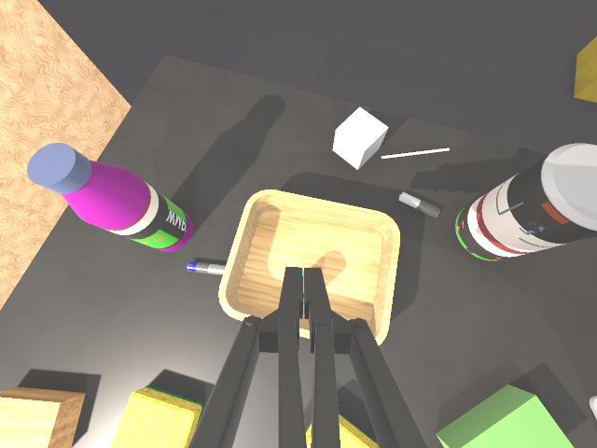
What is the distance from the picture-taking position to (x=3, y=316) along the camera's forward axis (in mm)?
285

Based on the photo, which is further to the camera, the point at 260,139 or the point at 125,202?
the point at 260,139

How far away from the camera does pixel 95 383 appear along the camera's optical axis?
0.262m

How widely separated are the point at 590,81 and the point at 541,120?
0.237 m

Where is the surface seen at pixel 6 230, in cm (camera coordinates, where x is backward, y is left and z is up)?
(-44.7, 49.3, -1.0)

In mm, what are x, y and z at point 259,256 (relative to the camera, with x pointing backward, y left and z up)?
(-291, 43, -35)

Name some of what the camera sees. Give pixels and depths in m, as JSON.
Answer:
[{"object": "battery", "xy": [205, 268], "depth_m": 0.282}, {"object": "can", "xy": [535, 207], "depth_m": 0.190}, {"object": "tray", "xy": [312, 240], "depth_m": 0.294}, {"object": "bottle", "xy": [111, 197], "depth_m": 0.191}, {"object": "block", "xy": [358, 137], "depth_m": 0.287}]

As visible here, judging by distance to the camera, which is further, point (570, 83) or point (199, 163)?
point (570, 83)

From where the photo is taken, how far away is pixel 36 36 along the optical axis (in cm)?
40.5

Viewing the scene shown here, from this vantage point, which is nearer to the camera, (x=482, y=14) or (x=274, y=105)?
(x=274, y=105)

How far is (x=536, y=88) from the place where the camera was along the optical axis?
1.253 meters

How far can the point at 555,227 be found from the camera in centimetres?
18.6

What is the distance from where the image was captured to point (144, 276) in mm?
292

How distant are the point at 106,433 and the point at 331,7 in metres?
1.882

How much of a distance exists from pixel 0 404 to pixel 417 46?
178.2 centimetres

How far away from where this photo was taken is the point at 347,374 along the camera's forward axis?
256mm

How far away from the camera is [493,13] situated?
1.405 m

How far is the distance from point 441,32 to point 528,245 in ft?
5.382
